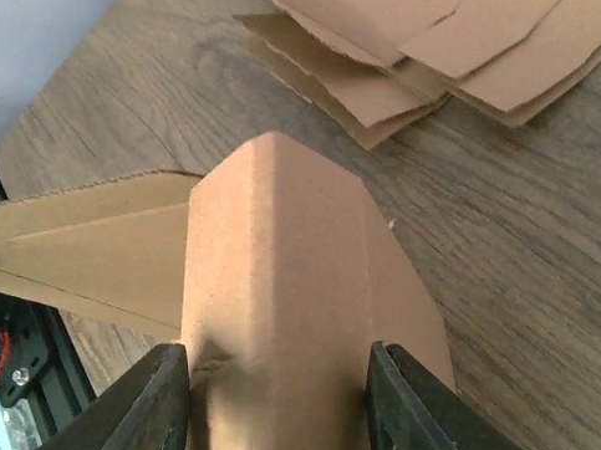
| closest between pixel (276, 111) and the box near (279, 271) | The box near (279, 271). |
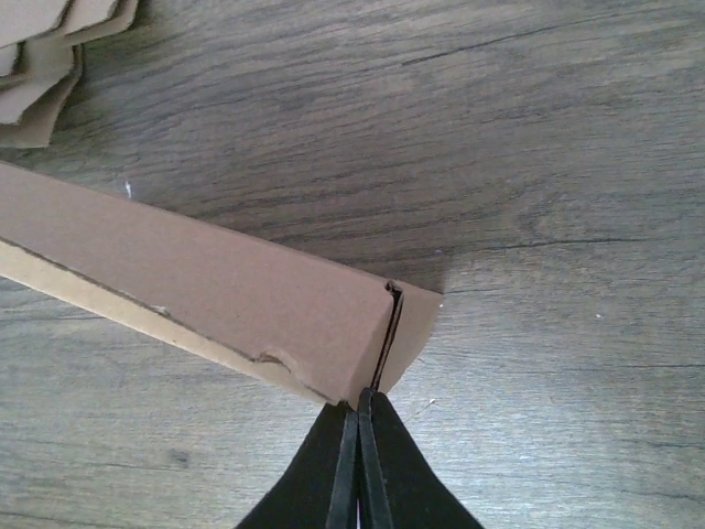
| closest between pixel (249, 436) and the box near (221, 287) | The box near (221, 287). |
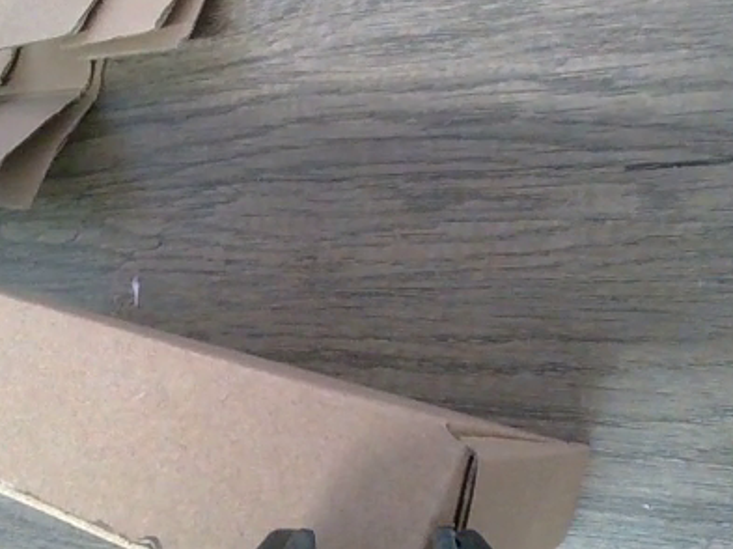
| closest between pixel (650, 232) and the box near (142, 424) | The box near (142, 424). |
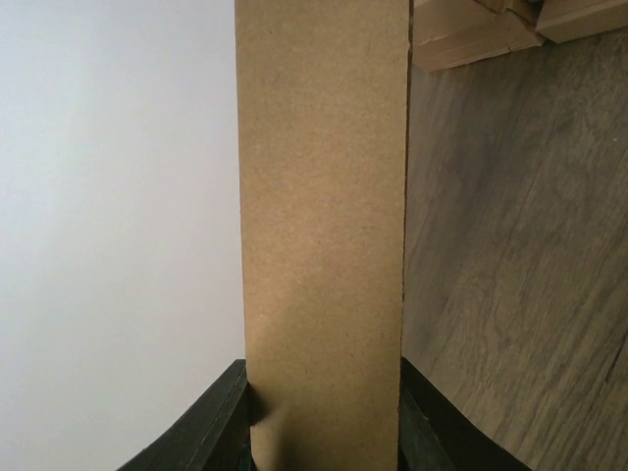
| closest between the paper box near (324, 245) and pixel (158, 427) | The paper box near (324, 245). |
